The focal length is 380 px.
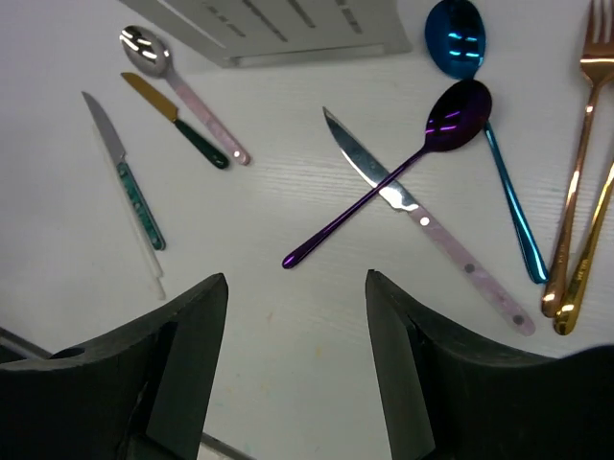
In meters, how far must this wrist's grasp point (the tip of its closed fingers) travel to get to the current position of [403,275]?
0.167

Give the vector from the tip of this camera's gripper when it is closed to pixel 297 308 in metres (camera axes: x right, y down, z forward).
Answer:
(-0.004, 0.047, 0.185)

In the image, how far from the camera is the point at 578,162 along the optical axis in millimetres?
244

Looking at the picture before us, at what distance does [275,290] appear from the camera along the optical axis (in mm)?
344

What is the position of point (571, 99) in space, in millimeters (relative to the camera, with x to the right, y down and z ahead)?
(174, -89, 249)

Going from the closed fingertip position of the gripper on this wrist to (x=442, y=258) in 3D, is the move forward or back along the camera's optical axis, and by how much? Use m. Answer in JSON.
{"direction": "forward", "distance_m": 0.133}

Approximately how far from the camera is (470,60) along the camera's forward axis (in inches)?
10.46

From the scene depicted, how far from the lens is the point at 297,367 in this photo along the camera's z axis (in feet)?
1.094

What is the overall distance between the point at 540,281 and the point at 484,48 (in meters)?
0.166

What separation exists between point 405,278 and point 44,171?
0.477m

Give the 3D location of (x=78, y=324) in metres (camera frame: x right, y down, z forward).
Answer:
(-0.283, 0.113, 0.460)

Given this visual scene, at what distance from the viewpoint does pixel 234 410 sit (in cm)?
36.2

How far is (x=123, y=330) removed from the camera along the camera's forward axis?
0.091 metres

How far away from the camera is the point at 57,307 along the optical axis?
0.477 metres

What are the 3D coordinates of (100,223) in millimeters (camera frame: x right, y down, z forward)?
(-246, -11, 444)

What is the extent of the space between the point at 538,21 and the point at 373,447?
33.9 cm

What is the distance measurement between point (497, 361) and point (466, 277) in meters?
0.228

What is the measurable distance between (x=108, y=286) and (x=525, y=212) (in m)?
0.428

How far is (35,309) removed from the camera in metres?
0.495

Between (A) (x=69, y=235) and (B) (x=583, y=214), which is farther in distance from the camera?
(A) (x=69, y=235)

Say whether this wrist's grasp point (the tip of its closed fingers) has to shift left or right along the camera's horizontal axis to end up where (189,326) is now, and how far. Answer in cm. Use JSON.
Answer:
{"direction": "left", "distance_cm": 2.7}

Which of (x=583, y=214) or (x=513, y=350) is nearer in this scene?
(x=513, y=350)

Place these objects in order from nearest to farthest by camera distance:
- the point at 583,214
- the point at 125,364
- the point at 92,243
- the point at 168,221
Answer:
the point at 125,364, the point at 583,214, the point at 168,221, the point at 92,243

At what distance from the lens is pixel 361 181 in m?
0.310

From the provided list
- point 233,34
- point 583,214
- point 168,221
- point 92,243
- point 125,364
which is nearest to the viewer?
point 125,364

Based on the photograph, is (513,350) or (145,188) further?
(145,188)

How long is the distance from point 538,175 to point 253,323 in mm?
261
